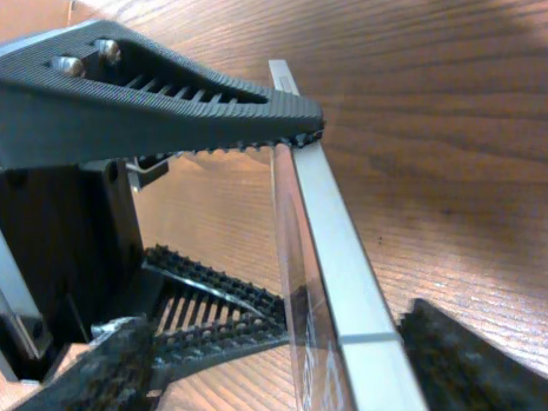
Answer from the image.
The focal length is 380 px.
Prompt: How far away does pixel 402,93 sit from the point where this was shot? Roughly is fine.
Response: 21 cm.

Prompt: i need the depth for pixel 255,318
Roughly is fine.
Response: 15 cm.

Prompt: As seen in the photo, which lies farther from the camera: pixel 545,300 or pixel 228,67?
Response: Pixel 228,67.

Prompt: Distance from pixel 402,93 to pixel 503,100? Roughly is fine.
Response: 5 cm.

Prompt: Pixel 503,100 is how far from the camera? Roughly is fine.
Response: 18 cm.

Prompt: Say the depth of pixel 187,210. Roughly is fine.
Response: 34 cm.

